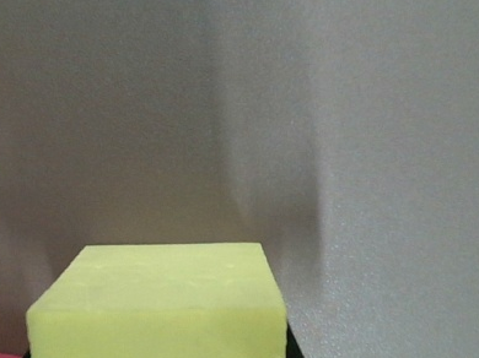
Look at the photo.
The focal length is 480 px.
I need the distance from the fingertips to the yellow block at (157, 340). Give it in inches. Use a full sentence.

From the end effector fingertips to the yellow block at (157, 340) it is 2.0 inches.

